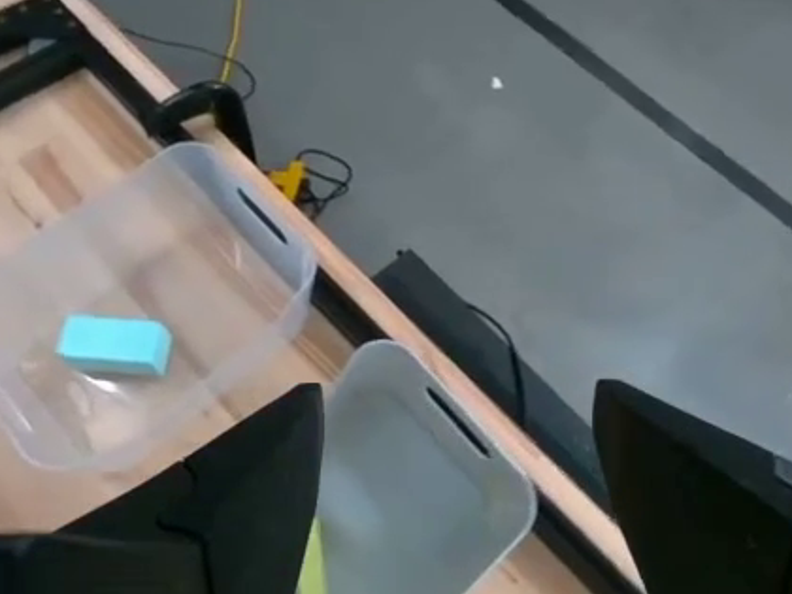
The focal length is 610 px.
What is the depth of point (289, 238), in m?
0.411
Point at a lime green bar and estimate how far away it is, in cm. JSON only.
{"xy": [313, 591], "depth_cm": 35.7}
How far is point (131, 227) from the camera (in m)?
0.480
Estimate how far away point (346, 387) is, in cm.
40.3
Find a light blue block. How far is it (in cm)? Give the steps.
Position in the image: (108, 346)
Opposite edges: (111, 371), (114, 317)
Apparent size = √((114 − 111)² + (371 − 317)²) = 54 px
Real size ≈ 3.6 cm
Depth = focal length × real size / apparent size = 610 × 3.6 / 54 = 40.7 cm
